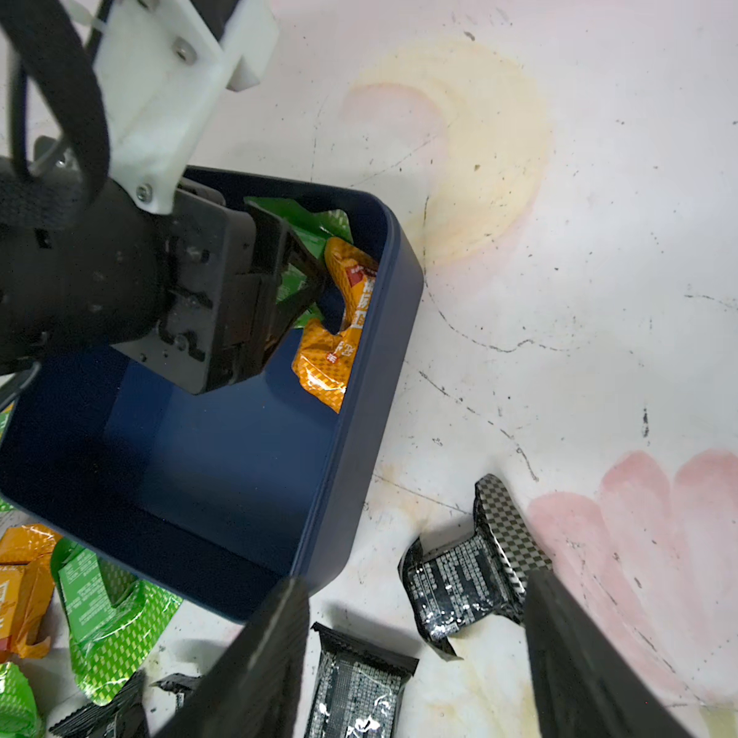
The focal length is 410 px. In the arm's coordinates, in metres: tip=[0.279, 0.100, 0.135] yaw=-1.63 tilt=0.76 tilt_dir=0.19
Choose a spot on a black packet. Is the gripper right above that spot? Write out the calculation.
Black packet: at (466, 572)
Where the gripper would land: (464, 541)
Gap right in the image ≈ 0.001 m
Gap up in the image ≈ -0.012 m
Image right, in the arm's axes = (cos(yaw), sin(yaw)) = (cos(-1.63), sin(-1.63)) = (-0.059, -0.998)
Image up, in the arm's axes = (-sin(yaw), cos(yaw)) = (0.998, -0.059)
Move = gap right × image right + gap up × image up = 0.001 × (-0.059, -0.998) + (-0.012) × (0.998, -0.059) = (-0.012, 0.000) m
Target = tip + move = (0.279, 0.100) + (-0.012, 0.000) = (0.267, 0.100) m
Length of the move = √((-0.012)² + 0.000²) = 0.012 m
Lined up (within 0.02 m)? 0.012 < 0.02, so yes
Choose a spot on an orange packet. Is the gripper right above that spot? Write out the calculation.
Orange packet: at (333, 357)
Where the gripper would land: (464, 541)
Gap right in the image ≈ -0.063 m
Gap up in the image ≈ 0.082 m
Image right, in the arm's axes = (cos(yaw), sin(yaw)) = (cos(-1.63), sin(-1.63)) = (-0.059, -0.998)
Image up, in the arm's axes = (-sin(yaw), cos(yaw)) = (0.998, -0.059)
Move = gap right × image right + gap up × image up = -0.063 × (-0.059, -0.998) + 0.082 × (0.998, -0.059) = (0.086, 0.058) m
Target = tip + move = (0.279, 0.100) + (0.086, 0.058) = (0.365, 0.158) m
Length of the move = √(0.086² + 0.058²) = 0.104 m
Lined up (within 0.02 m)? 0.104 ≥ 0.02, so no
